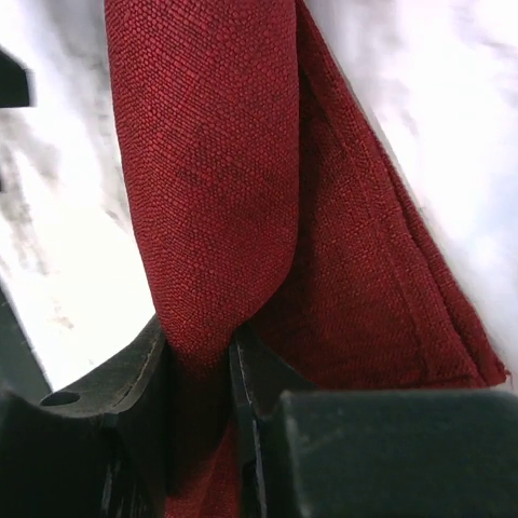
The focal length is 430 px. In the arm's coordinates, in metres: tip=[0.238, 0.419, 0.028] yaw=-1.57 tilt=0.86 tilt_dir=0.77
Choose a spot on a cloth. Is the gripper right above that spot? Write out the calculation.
Cloth: at (275, 216)
Where the gripper would land: (224, 305)
Gap right in the picture ≈ 0.035 m
Gap up in the picture ≈ 0.042 m
Picture right, in the arm's axes = (cos(yaw), sin(yaw)) = (cos(-1.57), sin(-1.57)) = (0.001, -1.000)
Picture up, in the arm's axes = (-sin(yaw), cos(yaw)) = (1.000, 0.001)
Move = gap right · picture right + gap up · picture up = 0.035 · (0.001, -1.000) + 0.042 · (1.000, 0.001) = (0.042, -0.035) m
Target = tip + move = (0.238, 0.419) + (0.042, -0.035) = (0.280, 0.384) m
Length of the move = √(0.042² + (-0.035)²) = 0.055 m
Lined up (within 0.02 m)? 0.055 ≥ 0.02, so no
